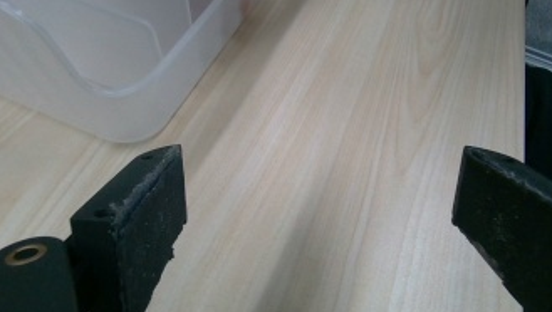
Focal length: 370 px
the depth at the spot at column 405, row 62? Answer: About 24.8 centimetres
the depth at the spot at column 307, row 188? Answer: About 19.1 centimetres
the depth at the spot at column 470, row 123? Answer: About 22.4 centimetres
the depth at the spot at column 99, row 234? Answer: About 6.5 centimetres
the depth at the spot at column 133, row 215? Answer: About 7.0 centimetres
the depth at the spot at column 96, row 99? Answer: About 14.8 centimetres
